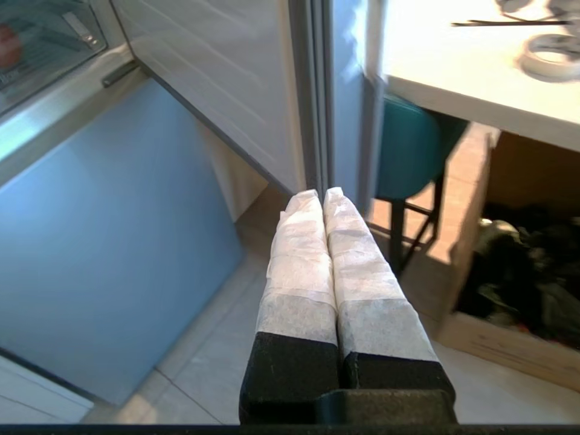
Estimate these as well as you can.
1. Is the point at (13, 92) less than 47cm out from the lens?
No.
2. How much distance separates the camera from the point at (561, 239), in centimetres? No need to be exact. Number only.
109
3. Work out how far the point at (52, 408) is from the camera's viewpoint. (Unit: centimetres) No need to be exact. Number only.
104
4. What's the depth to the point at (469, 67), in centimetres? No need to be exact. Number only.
59
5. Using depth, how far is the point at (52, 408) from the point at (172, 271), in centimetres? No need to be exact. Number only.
48
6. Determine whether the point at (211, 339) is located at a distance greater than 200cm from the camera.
No.
